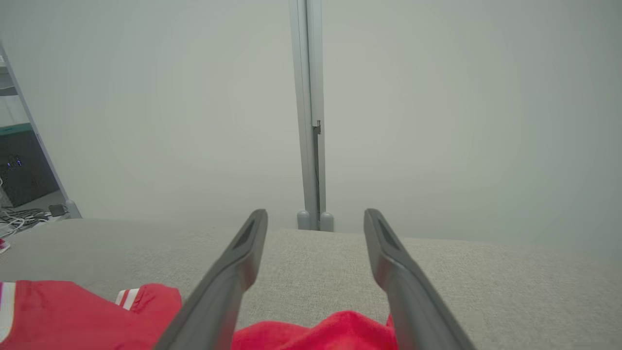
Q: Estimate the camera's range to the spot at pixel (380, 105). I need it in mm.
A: 564 millimeters
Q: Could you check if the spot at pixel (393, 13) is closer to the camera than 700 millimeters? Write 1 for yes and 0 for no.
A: 1
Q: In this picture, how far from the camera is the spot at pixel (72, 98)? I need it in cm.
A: 75.1 centimeters
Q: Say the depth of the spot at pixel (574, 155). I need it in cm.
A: 50.6 centimeters
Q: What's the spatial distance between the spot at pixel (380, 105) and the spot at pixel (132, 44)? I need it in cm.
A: 69.2 centimeters
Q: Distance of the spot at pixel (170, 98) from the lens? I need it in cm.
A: 67.7 centimeters
